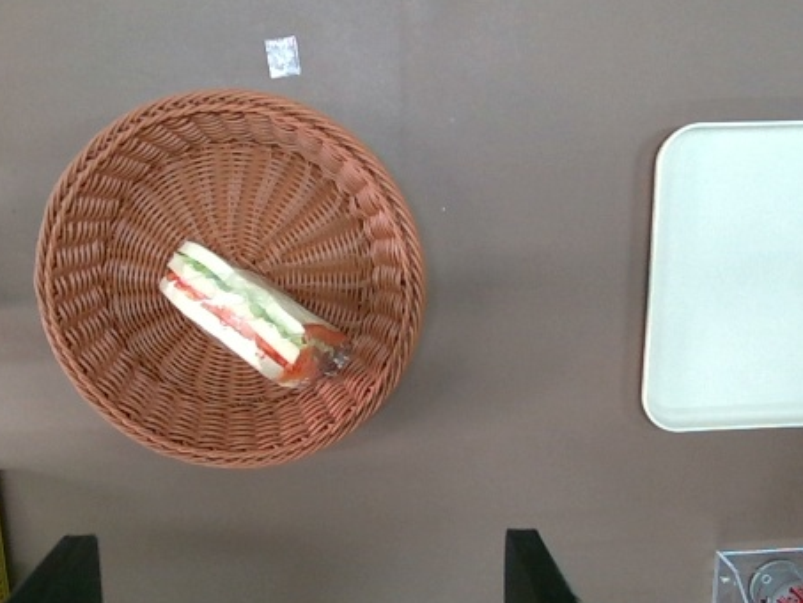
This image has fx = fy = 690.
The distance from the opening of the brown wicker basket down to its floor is 0.046 m.
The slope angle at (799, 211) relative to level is 1°.
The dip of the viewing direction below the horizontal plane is 76°.
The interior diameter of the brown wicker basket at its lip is 0.273 m.
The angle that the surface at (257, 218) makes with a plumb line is 89°.
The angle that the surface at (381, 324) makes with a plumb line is 36°.
